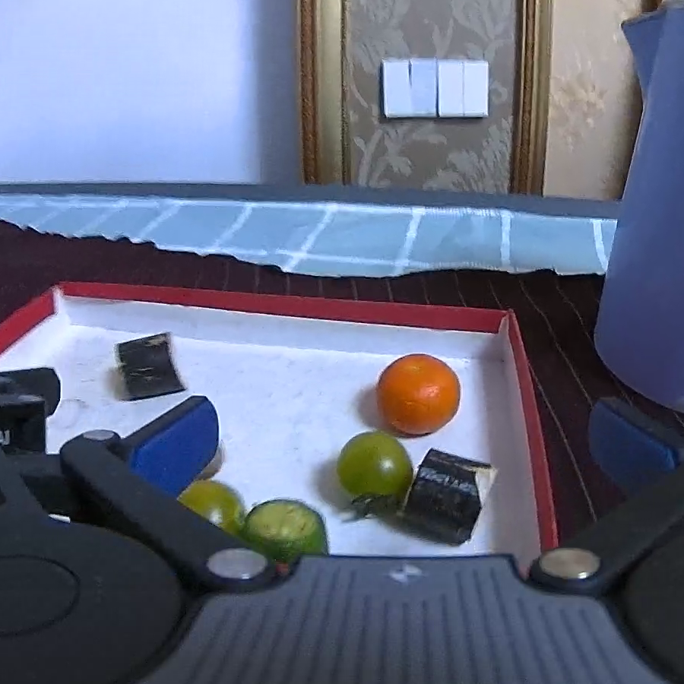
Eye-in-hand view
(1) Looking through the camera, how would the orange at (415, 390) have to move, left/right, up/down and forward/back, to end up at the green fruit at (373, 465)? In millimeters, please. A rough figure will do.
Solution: Left: 18 millimetres / down: 22 millimetres / back: 46 millimetres.
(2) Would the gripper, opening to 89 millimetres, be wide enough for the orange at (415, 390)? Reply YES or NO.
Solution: YES.
